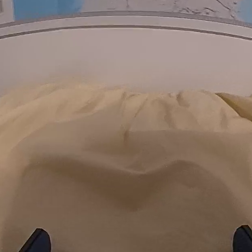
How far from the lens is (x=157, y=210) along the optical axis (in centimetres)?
14.1

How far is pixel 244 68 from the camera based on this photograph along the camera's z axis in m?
0.279

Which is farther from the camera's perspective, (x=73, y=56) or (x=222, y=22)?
(x=73, y=56)

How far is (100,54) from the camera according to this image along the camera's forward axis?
1.012 ft

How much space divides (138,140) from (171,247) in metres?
0.093

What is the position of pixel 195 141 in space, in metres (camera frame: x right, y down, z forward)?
(0.051, 0.010, 0.178)

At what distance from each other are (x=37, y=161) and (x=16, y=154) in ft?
0.100

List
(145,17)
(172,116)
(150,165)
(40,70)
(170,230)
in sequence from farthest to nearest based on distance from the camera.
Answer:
(40,70)
(145,17)
(172,116)
(150,165)
(170,230)

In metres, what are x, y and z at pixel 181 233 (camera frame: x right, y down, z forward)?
(0.031, 0.060, 0.128)

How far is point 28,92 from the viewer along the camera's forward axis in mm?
319

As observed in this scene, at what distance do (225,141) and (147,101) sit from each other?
11.1 centimetres

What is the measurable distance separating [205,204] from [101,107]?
6.37 inches

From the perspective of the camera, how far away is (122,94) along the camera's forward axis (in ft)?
0.948

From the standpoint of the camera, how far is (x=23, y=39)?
307 mm

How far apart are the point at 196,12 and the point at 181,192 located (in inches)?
8.34

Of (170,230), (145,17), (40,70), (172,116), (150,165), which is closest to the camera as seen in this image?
(170,230)

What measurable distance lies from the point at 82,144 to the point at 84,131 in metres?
0.022

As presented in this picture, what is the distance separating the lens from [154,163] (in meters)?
0.165

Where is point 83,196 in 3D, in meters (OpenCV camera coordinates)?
(-0.027, 0.044, 0.152)

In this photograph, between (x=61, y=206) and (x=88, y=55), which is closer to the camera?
(x=61, y=206)

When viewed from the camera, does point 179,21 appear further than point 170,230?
Yes

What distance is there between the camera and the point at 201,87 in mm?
307

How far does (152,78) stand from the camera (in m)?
0.314
